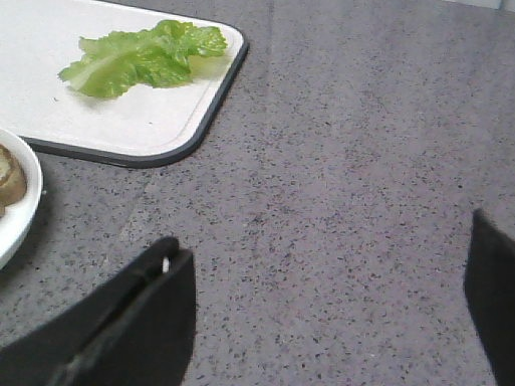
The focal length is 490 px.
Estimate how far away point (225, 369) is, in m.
0.258
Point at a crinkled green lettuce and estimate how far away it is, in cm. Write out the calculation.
Position in the image: (118, 61)
Opposite edges: (58, 73), (225, 43)
Span in pixels = √((225 − 58)² + (73 − 43)²) = 170 px
True span ≈ 14.5 cm
Depth = focal length × true span / span in pixels = 490 × 14.5 / 170 = 41.8 cm
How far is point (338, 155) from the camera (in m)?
0.409
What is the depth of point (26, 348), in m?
0.071
